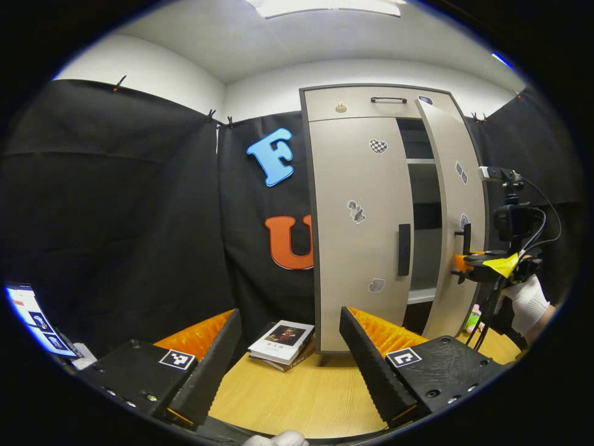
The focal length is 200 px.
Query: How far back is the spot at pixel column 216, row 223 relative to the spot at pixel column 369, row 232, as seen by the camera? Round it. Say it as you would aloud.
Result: forty-seven centimetres
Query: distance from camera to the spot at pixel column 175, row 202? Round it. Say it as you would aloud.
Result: seventy-three centimetres
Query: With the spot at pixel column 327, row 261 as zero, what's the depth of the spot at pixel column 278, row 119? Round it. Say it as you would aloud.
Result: forty-seven centimetres
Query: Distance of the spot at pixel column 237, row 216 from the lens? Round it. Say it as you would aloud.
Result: one hundred centimetres
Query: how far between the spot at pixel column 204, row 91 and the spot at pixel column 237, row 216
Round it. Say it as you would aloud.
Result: one hundred thirty-seven centimetres
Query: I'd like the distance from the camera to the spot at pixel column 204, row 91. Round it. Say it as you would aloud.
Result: one hundred twenty-one centimetres
